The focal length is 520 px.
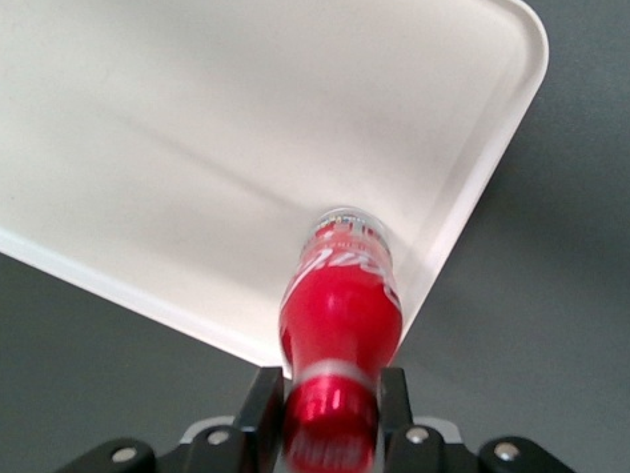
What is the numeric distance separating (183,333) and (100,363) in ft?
0.188

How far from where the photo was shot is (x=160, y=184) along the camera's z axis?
309 mm

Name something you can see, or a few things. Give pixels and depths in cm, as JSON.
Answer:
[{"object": "bottle", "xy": [340, 307], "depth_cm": 17.4}, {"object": "tray", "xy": [191, 72], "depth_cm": 29.4}]

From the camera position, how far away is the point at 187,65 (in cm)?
29.4

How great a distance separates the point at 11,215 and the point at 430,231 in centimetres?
25.0

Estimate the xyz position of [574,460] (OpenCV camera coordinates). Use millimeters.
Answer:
(176, 152, 337)

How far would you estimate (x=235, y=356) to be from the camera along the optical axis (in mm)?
333

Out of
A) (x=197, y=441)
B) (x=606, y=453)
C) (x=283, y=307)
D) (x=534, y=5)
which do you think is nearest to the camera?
(x=197, y=441)

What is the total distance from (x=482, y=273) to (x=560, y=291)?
2.03 inches

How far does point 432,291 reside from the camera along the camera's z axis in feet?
1.040

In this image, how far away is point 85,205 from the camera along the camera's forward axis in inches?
12.38

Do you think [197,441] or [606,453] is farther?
[606,453]

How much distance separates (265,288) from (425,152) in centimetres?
12.7

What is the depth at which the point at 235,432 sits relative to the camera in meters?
0.116

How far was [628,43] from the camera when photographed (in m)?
0.279

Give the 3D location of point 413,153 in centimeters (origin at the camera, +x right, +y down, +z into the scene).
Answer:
(5.8, -4.9, 29.8)

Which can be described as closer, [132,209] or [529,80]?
[529,80]

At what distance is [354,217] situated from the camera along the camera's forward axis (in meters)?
0.282
